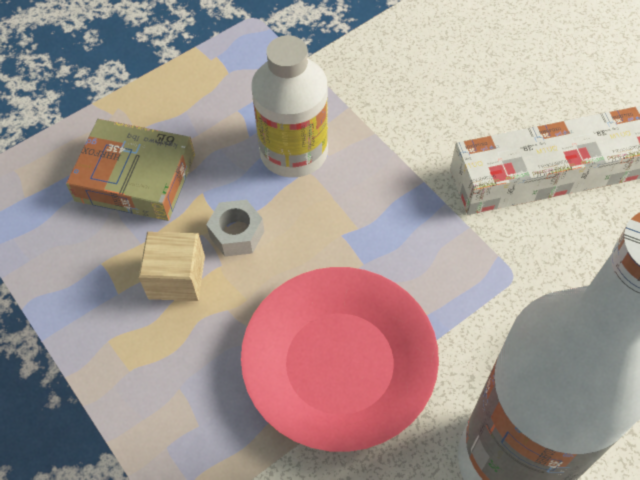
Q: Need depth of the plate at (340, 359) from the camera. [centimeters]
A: 60.2
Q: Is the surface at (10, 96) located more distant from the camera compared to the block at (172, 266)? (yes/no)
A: Yes
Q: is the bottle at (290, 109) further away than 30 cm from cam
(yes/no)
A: Yes
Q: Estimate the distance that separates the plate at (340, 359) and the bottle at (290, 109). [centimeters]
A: 19.0
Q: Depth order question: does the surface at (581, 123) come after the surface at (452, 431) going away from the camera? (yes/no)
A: Yes
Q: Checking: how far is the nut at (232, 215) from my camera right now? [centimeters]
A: 65.9
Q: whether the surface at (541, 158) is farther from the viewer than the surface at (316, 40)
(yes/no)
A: No
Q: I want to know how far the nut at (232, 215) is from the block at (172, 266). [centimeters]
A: 7.8
